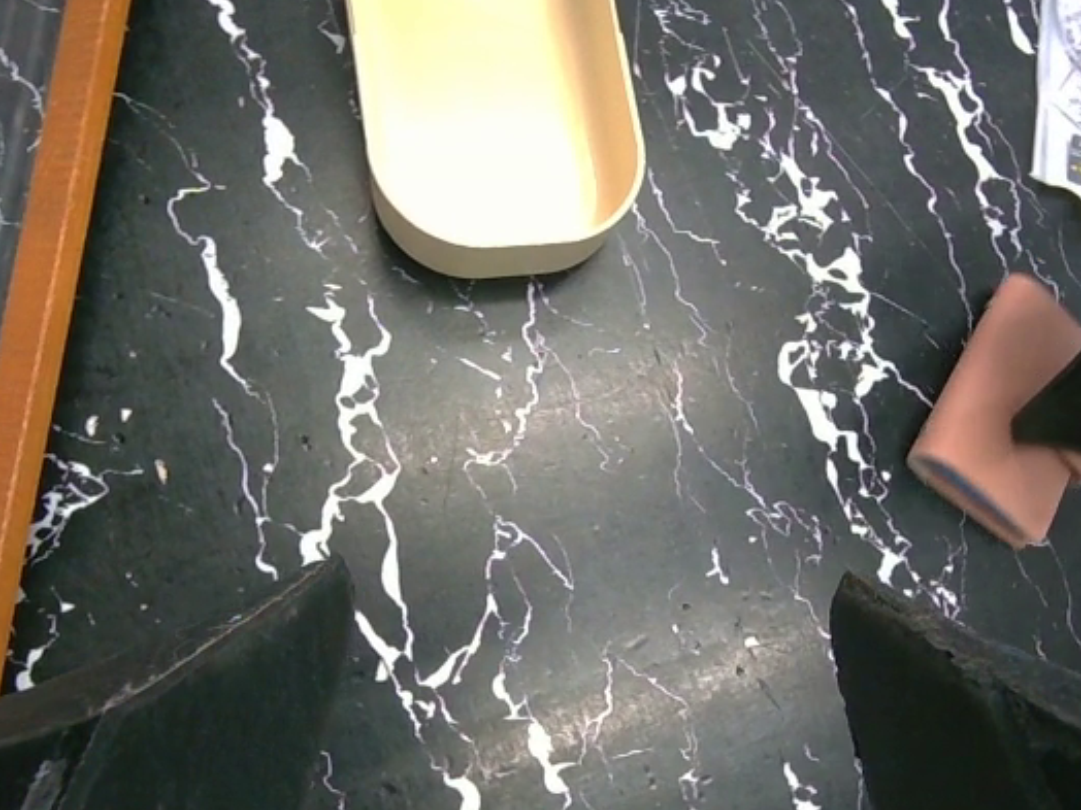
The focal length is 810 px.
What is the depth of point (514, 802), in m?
0.310
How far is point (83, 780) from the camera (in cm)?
7.3
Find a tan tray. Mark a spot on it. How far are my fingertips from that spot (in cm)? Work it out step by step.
Where the fingertips would meet: at (588, 584), depth ≈ 14.9 cm
Tan tray: at (504, 147), depth ≈ 33.6 cm
Forward = object depth - fingertip depth = 33.6 - 14.9 = 18.7 cm
Right of the fingertips ≈ -3.7 cm
Down from the fingertips ≈ -15.8 cm
Total distance = √(forward² + right² + down²) = √(18.7² + (-3.7)² + (-15.8)²) = 24.8 cm
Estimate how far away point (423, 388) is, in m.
0.319
